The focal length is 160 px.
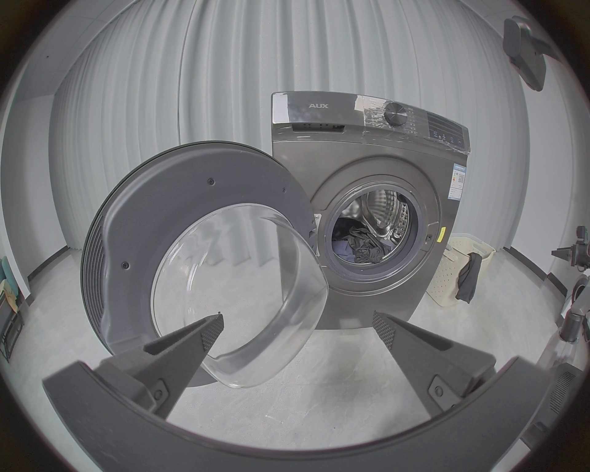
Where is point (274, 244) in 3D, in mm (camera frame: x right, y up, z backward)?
(-36, -15, -276)

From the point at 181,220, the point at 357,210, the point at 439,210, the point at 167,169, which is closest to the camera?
the point at 167,169

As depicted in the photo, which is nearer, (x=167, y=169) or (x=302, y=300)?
(x=167, y=169)

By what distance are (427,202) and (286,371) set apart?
73.7cm

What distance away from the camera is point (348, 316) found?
22.94 inches

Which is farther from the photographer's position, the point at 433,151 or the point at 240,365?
the point at 433,151

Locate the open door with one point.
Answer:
(203, 258)

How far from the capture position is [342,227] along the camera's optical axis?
2.368 feet

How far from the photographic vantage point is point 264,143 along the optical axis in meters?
0.786

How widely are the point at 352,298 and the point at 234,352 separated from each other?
0.427m

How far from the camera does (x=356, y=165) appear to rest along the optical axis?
1.186ft

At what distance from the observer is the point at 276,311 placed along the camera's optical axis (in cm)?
35.0

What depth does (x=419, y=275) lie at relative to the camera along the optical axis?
48.5cm

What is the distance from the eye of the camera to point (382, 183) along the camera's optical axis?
370mm

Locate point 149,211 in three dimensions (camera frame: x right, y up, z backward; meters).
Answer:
(-0.139, 0.023, -0.119)

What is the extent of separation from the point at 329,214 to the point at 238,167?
0.284 meters

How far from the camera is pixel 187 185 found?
0.472 feet

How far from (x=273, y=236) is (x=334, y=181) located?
0.224 metres
